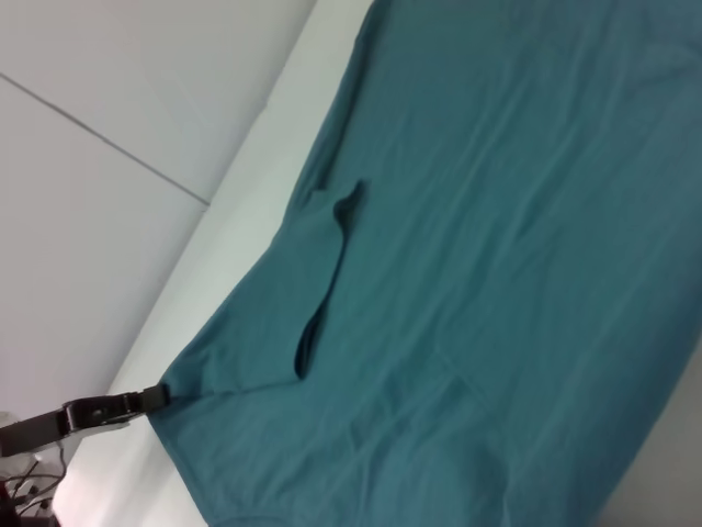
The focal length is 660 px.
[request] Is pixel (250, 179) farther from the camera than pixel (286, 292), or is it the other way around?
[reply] pixel (250, 179)
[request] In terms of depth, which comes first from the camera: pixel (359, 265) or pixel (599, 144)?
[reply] pixel (599, 144)
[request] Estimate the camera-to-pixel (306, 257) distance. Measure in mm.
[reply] roughly 545 mm
